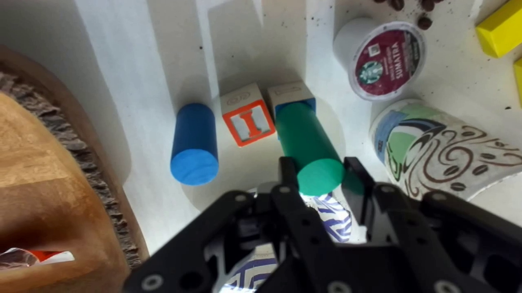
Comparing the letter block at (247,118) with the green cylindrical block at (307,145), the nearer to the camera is the green cylindrical block.
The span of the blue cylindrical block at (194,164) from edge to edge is 3 cm.
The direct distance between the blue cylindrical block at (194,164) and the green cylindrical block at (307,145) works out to 7 cm.
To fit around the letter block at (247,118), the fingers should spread 3 cm.
